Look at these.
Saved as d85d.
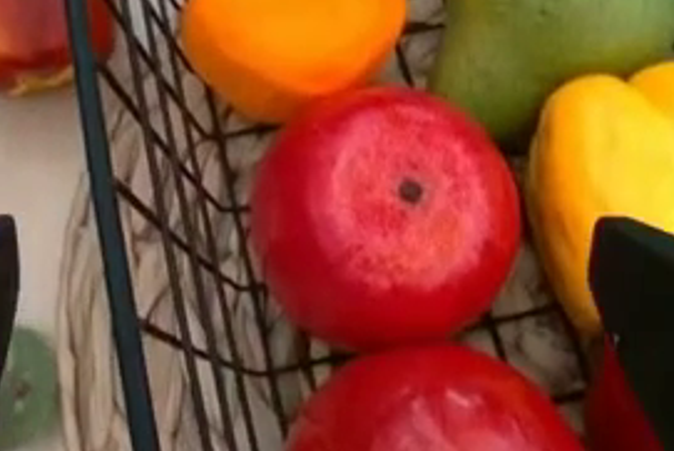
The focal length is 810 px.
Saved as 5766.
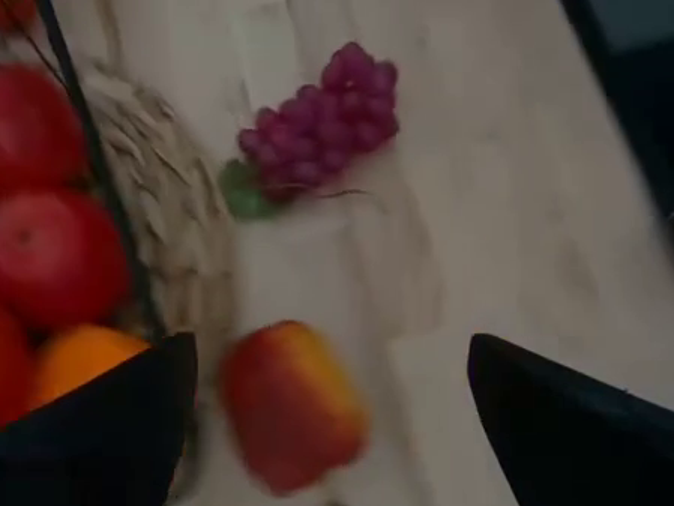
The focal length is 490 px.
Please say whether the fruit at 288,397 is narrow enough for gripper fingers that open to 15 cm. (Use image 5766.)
yep
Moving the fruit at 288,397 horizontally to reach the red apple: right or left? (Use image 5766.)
left
